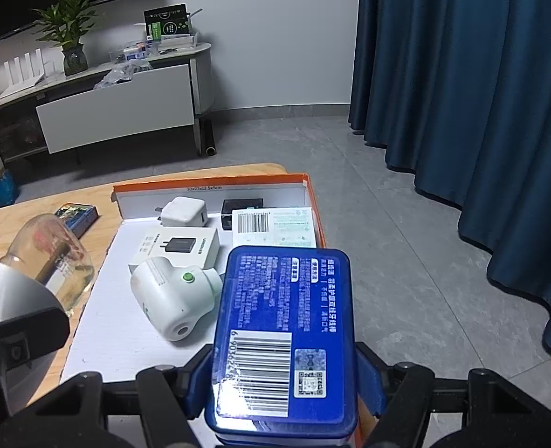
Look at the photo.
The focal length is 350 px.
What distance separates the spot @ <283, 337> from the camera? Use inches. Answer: 5 inches
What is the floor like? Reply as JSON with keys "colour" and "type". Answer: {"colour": "grey", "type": "tile"}
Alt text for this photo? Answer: A gripper holds a blue package with a barcode above an open box of small items on a table.
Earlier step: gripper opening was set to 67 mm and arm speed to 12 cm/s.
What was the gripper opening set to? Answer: The gripper opening was set to 67 mm.
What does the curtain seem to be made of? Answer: The curtain seems to be made of fabric.
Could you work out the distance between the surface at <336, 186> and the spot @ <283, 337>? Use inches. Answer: 43 inches
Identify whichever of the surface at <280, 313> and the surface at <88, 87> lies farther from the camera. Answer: The surface at <88, 87>
